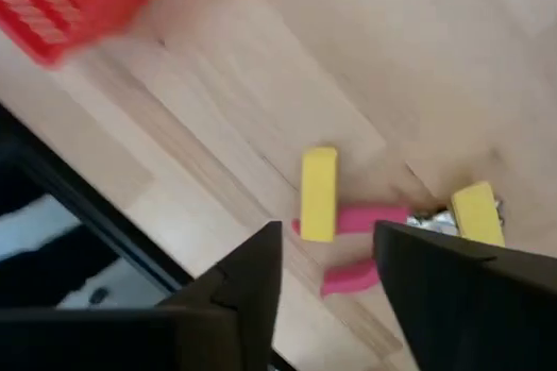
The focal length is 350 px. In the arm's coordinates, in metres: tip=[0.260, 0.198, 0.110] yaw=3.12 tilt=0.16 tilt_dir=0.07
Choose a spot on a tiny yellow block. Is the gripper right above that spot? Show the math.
Tiny yellow block: at (318, 180)
Spot straight below the gripper: (346, 139)
Error right in the picture ≈ -0.016 m
Error up in the picture ≈ -0.019 m
Picture right, in the arm's axes = (cos(yaw), sin(yaw)) = (cos(3.12), sin(3.12)) = (-1.000, 0.022)
Picture up, in the arm's axes = (-sin(yaw), cos(yaw)) = (-0.022, -1.000)
Move = error right × picture right + error up × picture up = -0.016 × (-1.000, 0.022) + (-0.019) × (-0.022, -1.000) = (0.016, 0.019) m
Goal = tip + move = (0.260, 0.198) + (0.016, 0.019) = (0.276, 0.217) m
Length of the move = √(0.016² + 0.019²) = 0.025 m
Lined up (within 0.02 m)? 0.025 ≥ 0.02, so no
